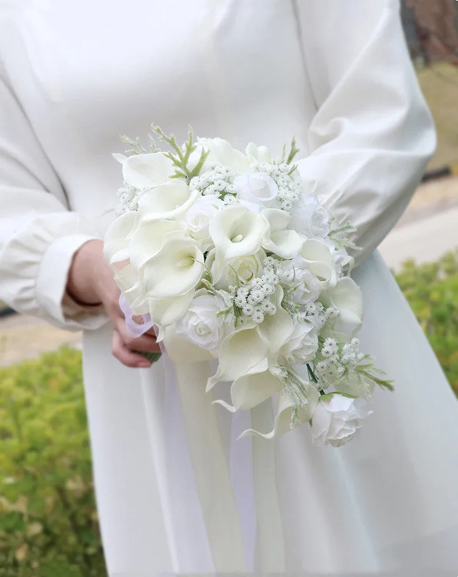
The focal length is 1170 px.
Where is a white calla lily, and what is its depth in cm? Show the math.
Position in the image: (287, 413)
Edges: (239, 437), (318, 393)
Span in pixels = √((318 − 239)² + (437 − 393)²) = 90 px
Real span ≈ 7.7 cm
Distance = focal length × real span / span in pixels = 1170 × 7.7 / 90 = 100.1 cm
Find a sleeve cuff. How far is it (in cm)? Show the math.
Position in the image: (58, 284)
Edges: (54, 240), (76, 330)
Span in pixels = √((76 − 54)² + (330 − 240)²) = 93 px
Real span ≈ 10.0 cm
Distance = focal length × real span / span in pixels = 1170 × 10.0 / 93 = 125.8 cm
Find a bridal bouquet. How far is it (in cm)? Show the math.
Position in the image: (244, 280)
Edges: (127, 138), (359, 427)
Span in pixels = √((359 − 127)² + (427 − 138)²) = 371 px
Real span ≈ 31.3 cm
Distance = focal length × real span / span in pixels = 1170 × 31.3 / 371 = 98.7 cm
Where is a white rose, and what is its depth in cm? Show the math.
Position in the image: (338, 420)
Edges: (312, 439), (364, 400)
Span in pixels = √((364 − 312)² + (439 − 400)²) = 65 px
Real span ≈ 5.5 cm
Distance = focal length × real span / span in pixels = 1170 × 5.5 / 65 = 99.0 cm
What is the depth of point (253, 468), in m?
1.152
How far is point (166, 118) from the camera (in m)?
1.279
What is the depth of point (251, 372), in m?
0.976
